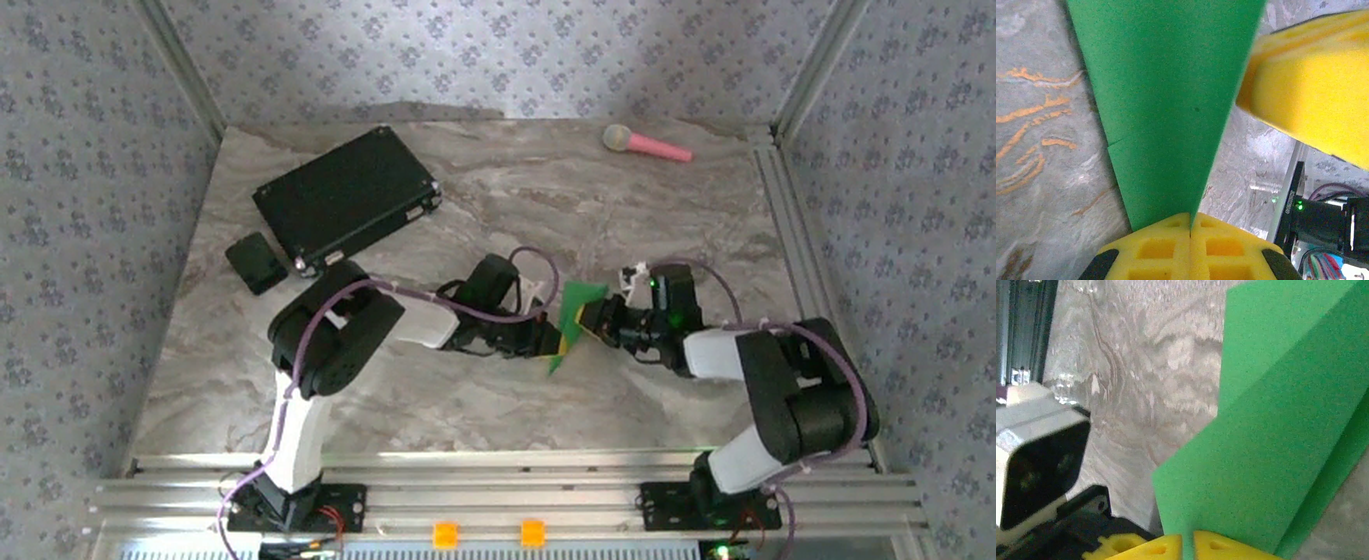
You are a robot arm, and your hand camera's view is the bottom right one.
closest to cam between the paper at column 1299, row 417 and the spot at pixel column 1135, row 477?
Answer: the paper at column 1299, row 417
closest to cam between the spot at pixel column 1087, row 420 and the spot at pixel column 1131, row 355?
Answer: the spot at pixel column 1087, row 420
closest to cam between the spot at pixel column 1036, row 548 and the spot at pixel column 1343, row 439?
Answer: the spot at pixel column 1343, row 439
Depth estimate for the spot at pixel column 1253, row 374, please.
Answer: about 4.3 inches
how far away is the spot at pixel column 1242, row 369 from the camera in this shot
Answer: about 4.5 inches
